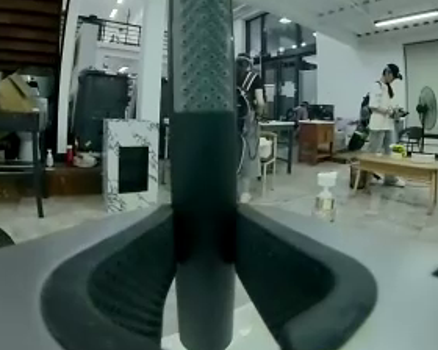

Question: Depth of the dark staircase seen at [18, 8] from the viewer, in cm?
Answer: 192

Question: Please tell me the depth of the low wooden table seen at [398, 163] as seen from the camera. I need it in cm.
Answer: 212

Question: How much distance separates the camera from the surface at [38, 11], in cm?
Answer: 211

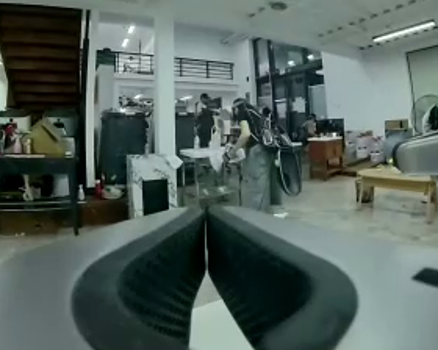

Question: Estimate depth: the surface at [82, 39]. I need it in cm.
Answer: 271

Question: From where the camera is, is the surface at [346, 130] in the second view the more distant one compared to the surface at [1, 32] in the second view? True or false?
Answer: true

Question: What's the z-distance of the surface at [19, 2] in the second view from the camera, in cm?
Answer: 166

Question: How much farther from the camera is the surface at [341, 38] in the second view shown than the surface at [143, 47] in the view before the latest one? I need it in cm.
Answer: 187

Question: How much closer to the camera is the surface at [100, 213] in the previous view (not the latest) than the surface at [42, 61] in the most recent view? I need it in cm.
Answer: 83

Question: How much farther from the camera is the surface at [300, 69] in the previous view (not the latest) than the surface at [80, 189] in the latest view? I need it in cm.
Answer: 296

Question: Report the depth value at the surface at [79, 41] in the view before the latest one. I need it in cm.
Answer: 273

